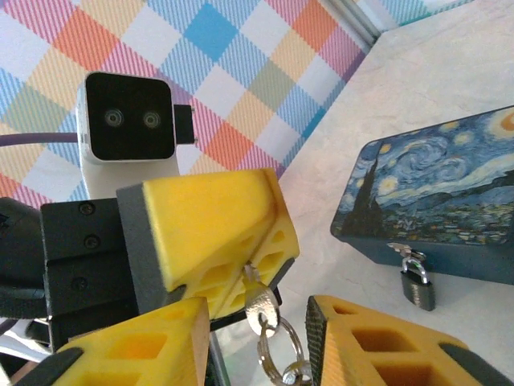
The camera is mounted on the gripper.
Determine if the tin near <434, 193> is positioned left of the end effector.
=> no
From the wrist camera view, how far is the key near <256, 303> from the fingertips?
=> Around 0.6 centimetres to the key near <256, 303>.
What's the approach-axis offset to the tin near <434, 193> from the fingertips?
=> That'd be 17.5 centimetres.
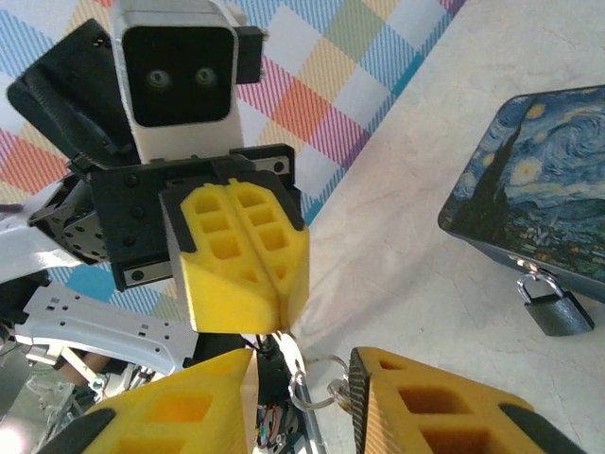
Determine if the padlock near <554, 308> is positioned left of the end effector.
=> no
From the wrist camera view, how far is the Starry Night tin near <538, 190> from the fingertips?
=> Around 23.5 centimetres to the Starry Night tin near <538, 190>.
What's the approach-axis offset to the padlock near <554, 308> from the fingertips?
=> That'd be 13.7 centimetres.
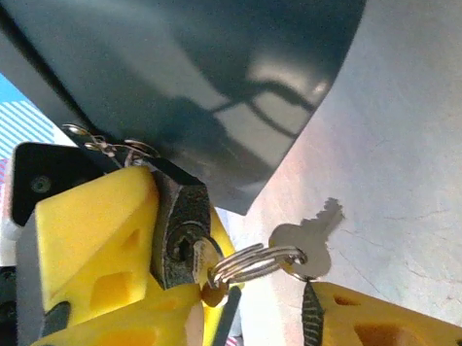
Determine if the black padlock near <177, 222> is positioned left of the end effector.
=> yes
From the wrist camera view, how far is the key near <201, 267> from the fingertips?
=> Around 1.8 centimetres to the key near <201, 267>.
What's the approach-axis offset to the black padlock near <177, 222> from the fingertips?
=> That'd be 1.4 centimetres.
